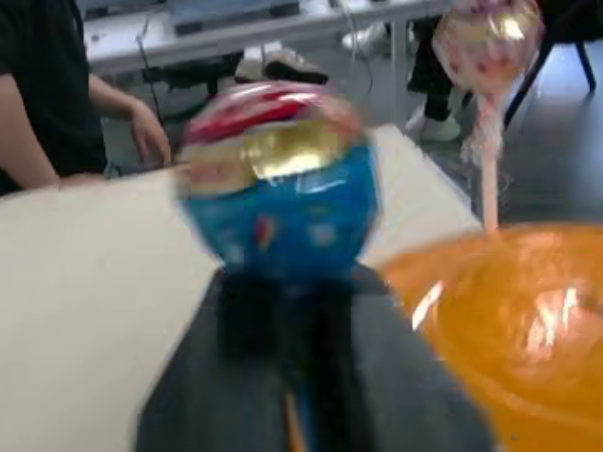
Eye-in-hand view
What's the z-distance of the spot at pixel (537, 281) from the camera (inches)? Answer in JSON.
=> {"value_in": 6.1}
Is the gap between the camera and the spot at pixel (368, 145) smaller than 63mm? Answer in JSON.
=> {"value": false}
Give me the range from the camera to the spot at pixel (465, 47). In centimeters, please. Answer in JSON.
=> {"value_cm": 17.1}
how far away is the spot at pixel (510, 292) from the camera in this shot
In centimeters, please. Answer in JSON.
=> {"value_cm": 15.0}
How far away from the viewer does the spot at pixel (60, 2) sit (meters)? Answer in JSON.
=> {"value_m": 1.086}
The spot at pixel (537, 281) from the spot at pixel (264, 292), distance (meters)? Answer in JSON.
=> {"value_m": 0.093}
